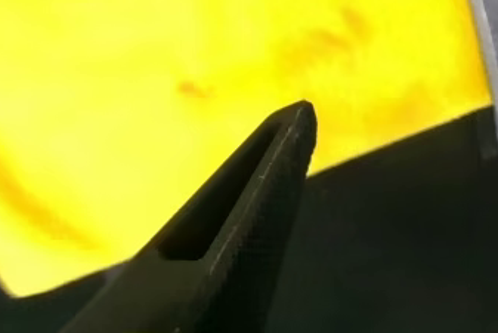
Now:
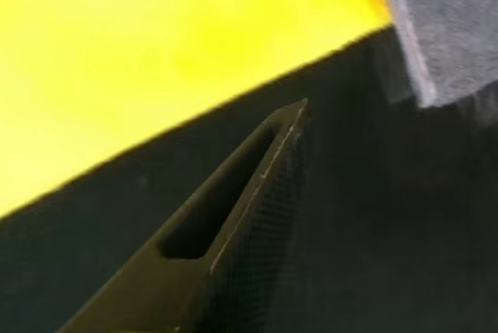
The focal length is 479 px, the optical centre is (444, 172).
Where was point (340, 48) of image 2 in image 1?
[457, 117]
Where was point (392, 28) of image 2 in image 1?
[492, 107]
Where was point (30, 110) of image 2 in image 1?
hidden
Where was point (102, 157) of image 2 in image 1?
[313, 171]
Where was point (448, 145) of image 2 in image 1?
out of view
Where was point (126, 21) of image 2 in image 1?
[344, 92]
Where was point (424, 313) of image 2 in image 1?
[493, 319]
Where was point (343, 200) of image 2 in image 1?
[446, 221]
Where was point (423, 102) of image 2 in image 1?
out of view
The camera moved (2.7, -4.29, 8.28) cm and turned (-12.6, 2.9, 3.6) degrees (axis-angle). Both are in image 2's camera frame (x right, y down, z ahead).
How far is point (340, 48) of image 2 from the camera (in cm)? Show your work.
Match in image 1: (457, 117)
Lens distortion: small
Corrected for the turn = (457, 117) rotated by (12.6, -2.9, -3.6) degrees = (426, 6)
Disparity in x = 426 − 340 = 86 px
Pixels from centre = 426 − 444 = -18 px
Depth = (focal length × move right − pixels from centre × move ahead) ÷ disparity = (479 × 2.7 − (-18) × 8.28) ÷ 86 = (1293.3 − (-149.04)) ÷ 86 = 1442.34 ÷ 86 = 16.8 cm
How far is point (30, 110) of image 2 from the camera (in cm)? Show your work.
Match in image 1: hidden, so can't triangulate
Estimated depth ≈ 13.6 cm
